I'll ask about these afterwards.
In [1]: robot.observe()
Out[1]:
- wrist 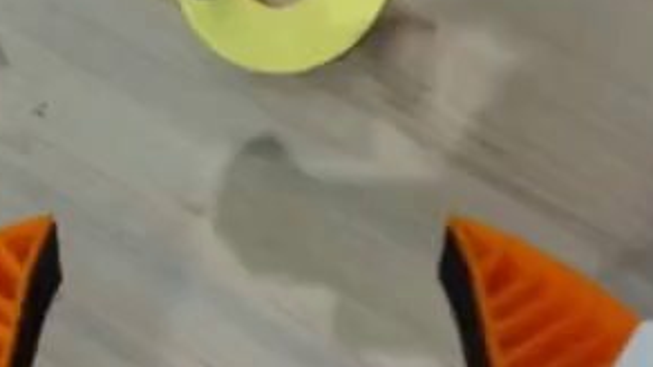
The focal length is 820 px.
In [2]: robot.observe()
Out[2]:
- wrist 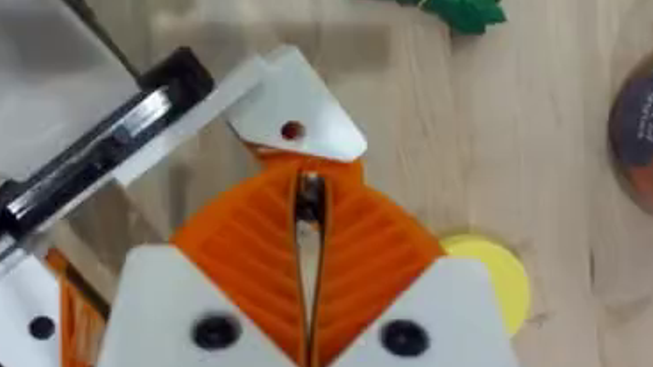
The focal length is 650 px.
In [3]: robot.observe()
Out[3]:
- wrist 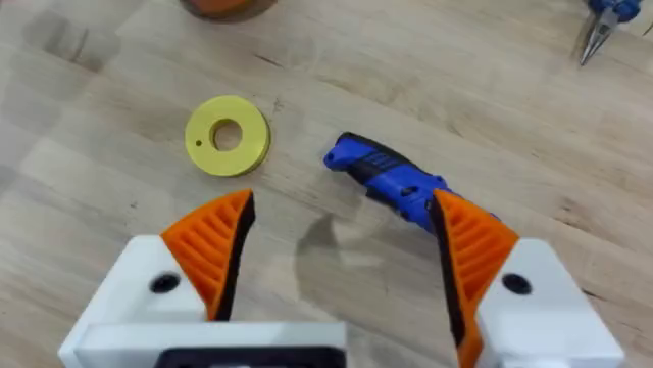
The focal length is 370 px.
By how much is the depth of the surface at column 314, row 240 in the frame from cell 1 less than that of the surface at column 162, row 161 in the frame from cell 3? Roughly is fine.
0.06m
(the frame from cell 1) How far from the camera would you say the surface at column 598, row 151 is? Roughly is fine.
0.34m
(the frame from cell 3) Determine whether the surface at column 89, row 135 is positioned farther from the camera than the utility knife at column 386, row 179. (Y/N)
Y
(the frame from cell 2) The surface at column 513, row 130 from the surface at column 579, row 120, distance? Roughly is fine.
0.05m
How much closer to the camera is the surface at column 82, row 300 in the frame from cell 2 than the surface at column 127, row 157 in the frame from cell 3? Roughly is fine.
0.15m
